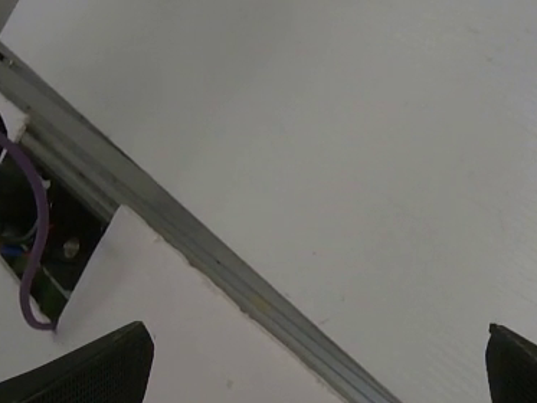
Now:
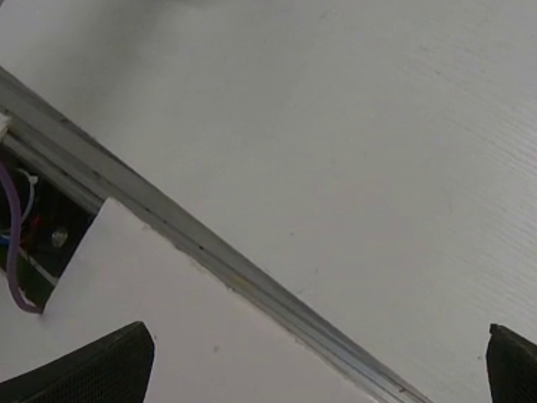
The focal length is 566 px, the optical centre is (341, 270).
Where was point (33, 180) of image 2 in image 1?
[46, 185]
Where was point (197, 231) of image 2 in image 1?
[213, 245]
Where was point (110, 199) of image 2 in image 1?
[122, 206]
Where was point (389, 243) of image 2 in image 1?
[427, 269]
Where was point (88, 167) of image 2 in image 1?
[103, 170]
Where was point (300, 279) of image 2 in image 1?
[323, 307]
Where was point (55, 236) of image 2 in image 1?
[67, 247]
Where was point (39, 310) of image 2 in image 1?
[52, 326]
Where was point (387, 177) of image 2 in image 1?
[427, 188]
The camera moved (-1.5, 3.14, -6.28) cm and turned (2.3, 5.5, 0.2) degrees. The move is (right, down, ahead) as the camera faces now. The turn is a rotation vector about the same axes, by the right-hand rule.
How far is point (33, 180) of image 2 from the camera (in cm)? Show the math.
In image 1: (46, 185)
Lens distortion: small
Corrected for the turn = (46, 185) rotated by (-2.3, -5.5, -0.2) degrees = (-25, 205)
Shift in x = -25 - 33 = -58 px
Pixels from centre = -25 - 341 = -366 px
Depth = (focal length × move right - pixels from centre × move ahead) / shift = (566 × (-1.5) - (-366) × (-6.28)) / (-58) = (-849 - 2298.48) / (-58) = -3147.48 / (-58) = 54.3 cm
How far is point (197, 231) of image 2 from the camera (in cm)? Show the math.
In image 1: (213, 245)
Lens distortion: small
Corrected for the turn = (213, 245) rotated by (-2.3, -5.5, -0.2) degrees = (155, 268)
Shift in x = 155 - 197 = -42 px
Pixels from centre = 155 - 341 = -186 px
Depth = (focal length × move right - pixels from centre × move ahead) / shift = (566 × (-1.5) - (-186) × (-6.28)) / (-42) = (-849 - 1168.08) / (-42) = -2017.08 / (-42) = 48.0 cm
